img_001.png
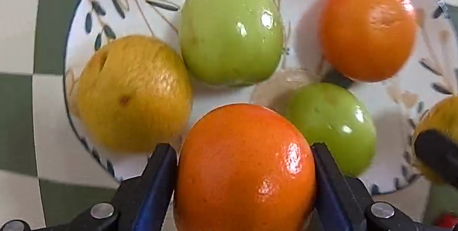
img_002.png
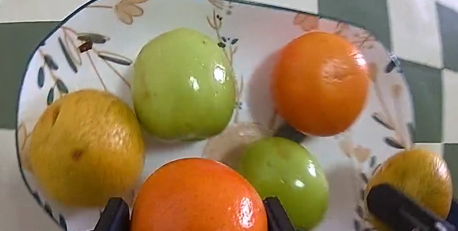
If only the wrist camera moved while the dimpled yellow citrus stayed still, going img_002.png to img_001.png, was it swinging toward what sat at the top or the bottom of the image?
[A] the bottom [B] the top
[A] the bottom
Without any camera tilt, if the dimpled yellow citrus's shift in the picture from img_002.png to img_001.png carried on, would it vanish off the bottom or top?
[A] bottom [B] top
[B] top
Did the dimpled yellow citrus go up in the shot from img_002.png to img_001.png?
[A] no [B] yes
[B] yes
